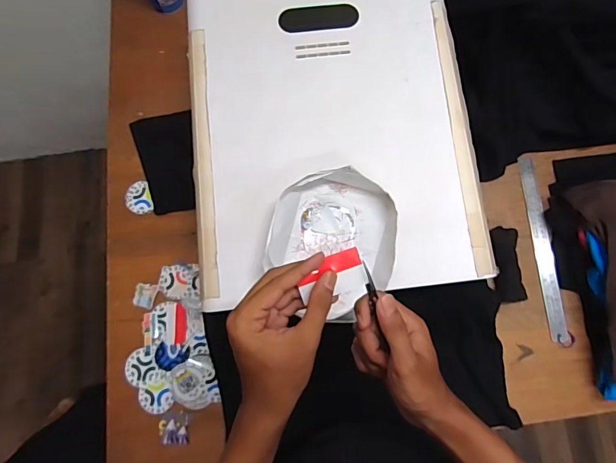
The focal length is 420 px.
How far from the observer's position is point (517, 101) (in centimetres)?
66.6

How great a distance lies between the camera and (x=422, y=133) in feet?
1.953

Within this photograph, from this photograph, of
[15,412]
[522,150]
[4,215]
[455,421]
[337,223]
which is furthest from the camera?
[4,215]

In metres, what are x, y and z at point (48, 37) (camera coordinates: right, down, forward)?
(-1.001, -0.762, 1.719)

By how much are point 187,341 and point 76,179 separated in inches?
49.11

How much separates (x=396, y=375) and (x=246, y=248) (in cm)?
28.7

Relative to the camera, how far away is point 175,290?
0.739 metres

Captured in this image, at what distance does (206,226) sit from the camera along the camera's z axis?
23.59 inches

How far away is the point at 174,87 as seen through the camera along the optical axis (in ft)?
2.743

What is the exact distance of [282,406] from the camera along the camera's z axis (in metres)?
0.370

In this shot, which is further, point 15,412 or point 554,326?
point 15,412

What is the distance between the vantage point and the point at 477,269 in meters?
0.559

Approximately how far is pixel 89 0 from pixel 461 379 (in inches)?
78.14

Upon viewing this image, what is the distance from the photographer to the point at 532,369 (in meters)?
0.682

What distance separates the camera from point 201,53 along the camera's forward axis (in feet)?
2.111

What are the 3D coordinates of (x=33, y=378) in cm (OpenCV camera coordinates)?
(-88.9, 47.7, 150.2)

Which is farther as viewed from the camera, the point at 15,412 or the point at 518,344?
the point at 15,412

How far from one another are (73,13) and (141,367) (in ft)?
5.347

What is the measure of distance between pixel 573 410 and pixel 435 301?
11.23 inches

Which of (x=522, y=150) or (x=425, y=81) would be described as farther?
(x=522, y=150)

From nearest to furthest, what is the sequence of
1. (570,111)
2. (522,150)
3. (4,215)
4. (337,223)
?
(337,223)
(570,111)
(522,150)
(4,215)

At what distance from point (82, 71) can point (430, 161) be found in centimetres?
177.8

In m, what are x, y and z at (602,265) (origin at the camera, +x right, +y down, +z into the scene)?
(0.468, 0.053, 0.633)
